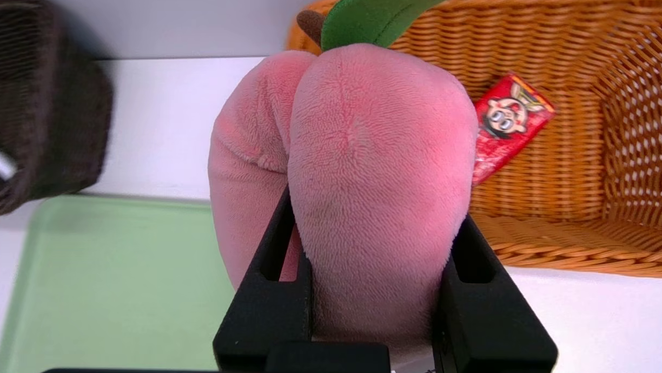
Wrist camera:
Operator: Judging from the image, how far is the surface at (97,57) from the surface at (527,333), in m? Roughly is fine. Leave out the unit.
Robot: 0.50
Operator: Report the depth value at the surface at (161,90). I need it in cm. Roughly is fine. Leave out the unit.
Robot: 40
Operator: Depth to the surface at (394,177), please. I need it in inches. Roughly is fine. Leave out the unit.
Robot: 3
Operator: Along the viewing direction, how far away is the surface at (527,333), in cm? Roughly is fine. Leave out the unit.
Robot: 6
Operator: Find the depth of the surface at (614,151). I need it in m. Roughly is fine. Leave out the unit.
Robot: 0.28
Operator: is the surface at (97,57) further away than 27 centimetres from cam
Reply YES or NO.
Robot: YES
